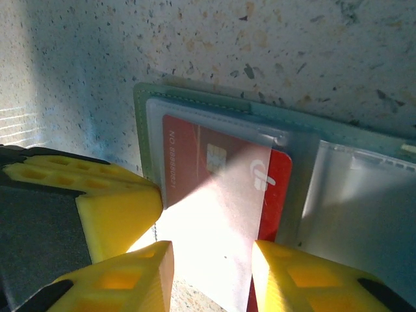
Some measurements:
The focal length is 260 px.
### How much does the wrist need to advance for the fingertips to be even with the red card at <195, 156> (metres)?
About 0.021 m.

